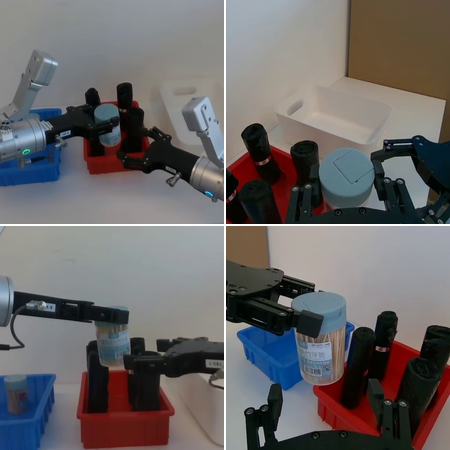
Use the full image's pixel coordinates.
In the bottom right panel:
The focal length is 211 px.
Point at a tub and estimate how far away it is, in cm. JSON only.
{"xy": [321, 340], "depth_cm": 18.0}
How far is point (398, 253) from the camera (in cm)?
50.9
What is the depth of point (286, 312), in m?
0.159
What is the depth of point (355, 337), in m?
0.328
